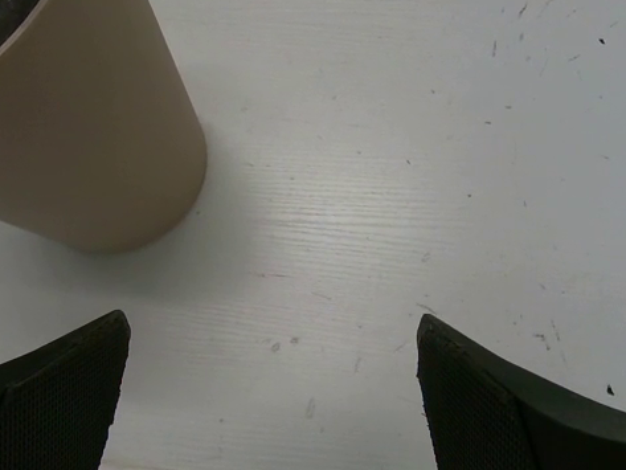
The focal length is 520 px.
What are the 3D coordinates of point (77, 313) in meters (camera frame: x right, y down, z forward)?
(-0.189, 0.063, 0.405)

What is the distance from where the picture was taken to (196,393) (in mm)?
383

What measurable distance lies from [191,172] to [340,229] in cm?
12.3

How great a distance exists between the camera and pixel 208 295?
0.403 metres

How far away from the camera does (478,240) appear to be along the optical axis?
40.4 centimetres

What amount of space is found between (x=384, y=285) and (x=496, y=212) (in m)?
0.105

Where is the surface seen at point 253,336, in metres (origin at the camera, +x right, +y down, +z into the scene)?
(-0.046, 0.078, 0.392)

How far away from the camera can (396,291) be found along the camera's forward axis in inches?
15.59

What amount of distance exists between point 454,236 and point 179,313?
22.3cm

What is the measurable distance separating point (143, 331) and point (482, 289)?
0.862 ft

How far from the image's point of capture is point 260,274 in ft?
1.330

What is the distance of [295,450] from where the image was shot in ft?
1.208

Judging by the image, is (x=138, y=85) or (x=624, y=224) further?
(x=624, y=224)

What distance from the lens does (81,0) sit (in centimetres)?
20.5

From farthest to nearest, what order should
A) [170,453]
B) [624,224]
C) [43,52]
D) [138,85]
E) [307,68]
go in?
1. [307,68]
2. [624,224]
3. [170,453]
4. [138,85]
5. [43,52]

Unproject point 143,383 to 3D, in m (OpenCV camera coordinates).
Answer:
(-0.130, 0.114, 0.387)

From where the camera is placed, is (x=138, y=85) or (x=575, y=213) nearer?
(x=138, y=85)

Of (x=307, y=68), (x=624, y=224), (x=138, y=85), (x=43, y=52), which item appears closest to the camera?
(x=43, y=52)

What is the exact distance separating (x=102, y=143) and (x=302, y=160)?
0.189 m

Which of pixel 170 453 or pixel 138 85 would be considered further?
pixel 170 453

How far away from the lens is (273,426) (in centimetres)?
37.3

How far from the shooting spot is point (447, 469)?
12.1 cm
